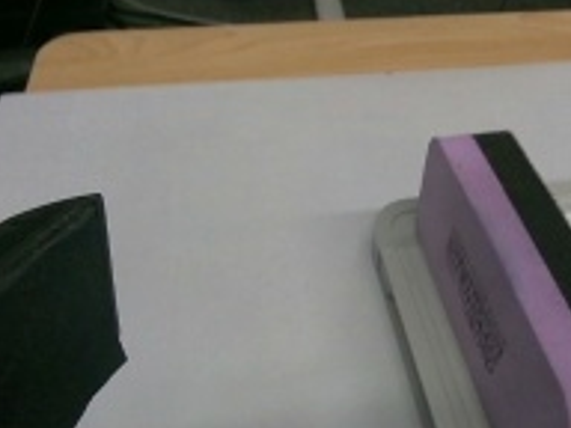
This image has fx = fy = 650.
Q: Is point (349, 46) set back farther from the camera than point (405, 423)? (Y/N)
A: Y
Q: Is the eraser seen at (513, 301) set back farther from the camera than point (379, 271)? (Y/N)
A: N
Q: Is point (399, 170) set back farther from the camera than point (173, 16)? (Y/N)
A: N
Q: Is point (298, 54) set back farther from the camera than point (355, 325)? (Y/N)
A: Y
